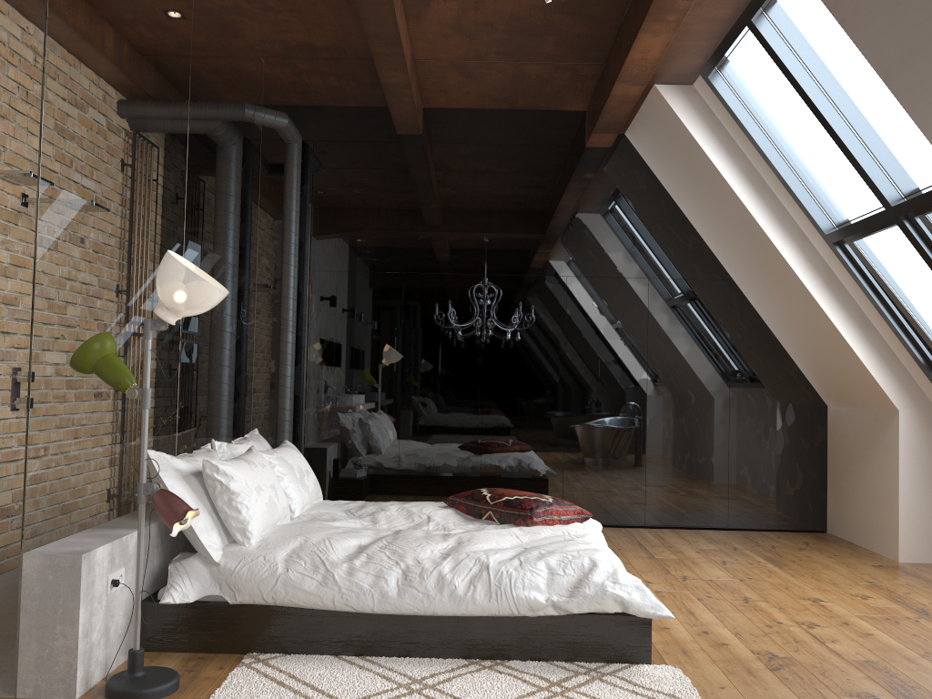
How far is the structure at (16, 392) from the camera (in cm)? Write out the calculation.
Edge pixels: (17, 366), (14, 411)
Physical size ~ 25.2 cm
Size in the image = sqrt((17 - 14)**2 + (411 - 366)**2) = 45 px
Focal length ~ 810 px
Depth = focal length * physical size / size in the image = 810 * 25.2 / 45 = 453.6 cm
